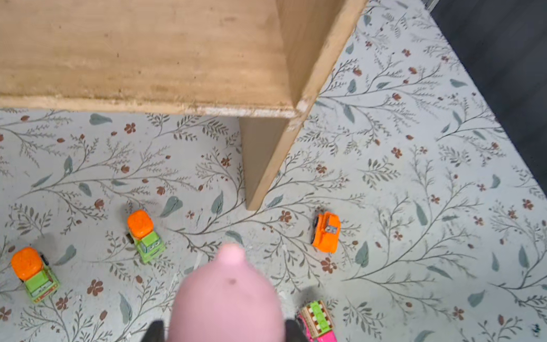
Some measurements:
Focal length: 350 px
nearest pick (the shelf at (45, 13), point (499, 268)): the shelf at (45, 13)
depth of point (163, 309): 40 cm
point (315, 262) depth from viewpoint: 47 cm
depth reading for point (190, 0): 31 cm
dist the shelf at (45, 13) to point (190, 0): 13 cm
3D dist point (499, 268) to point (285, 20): 43 cm
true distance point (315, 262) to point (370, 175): 15 cm
